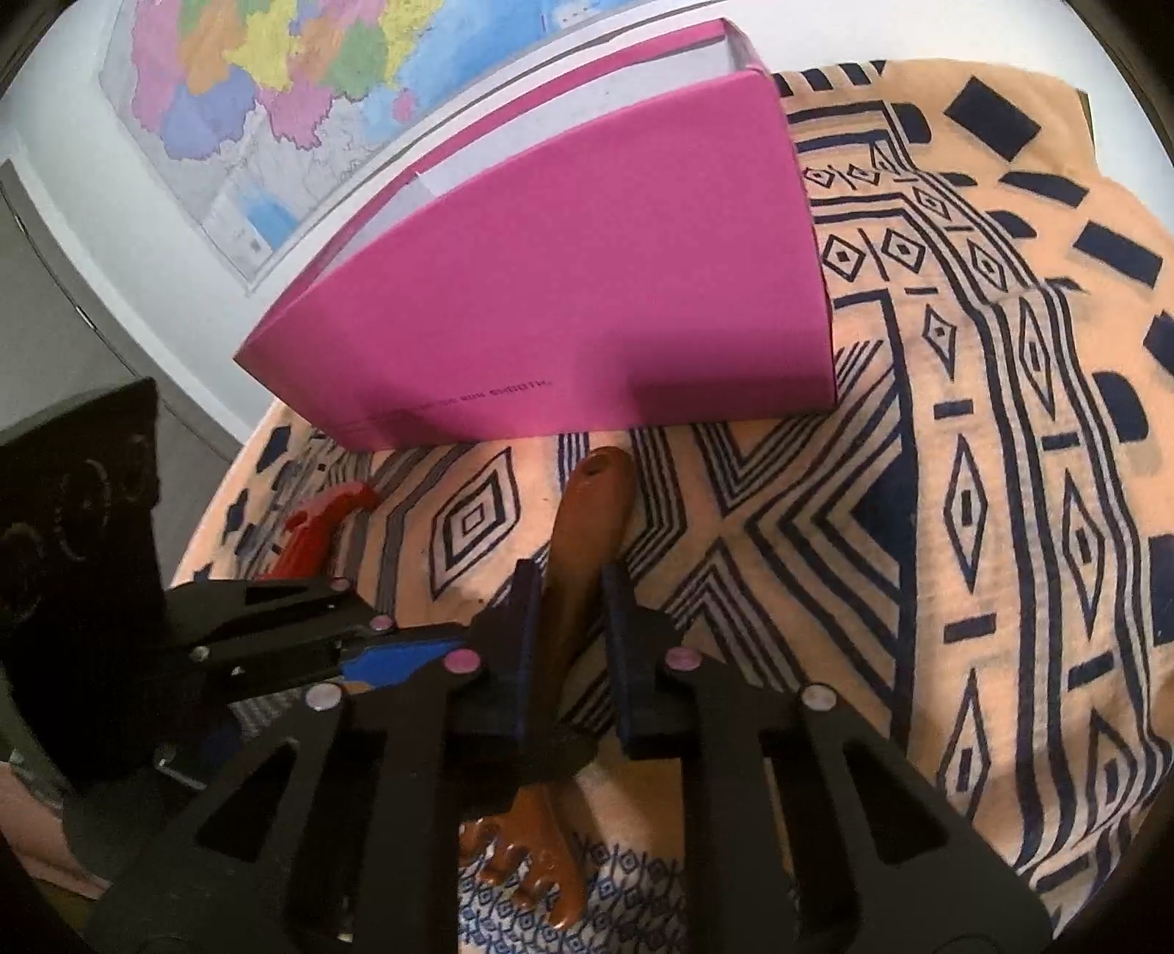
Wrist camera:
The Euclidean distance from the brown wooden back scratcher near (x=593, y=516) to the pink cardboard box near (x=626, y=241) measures 7.9 cm.
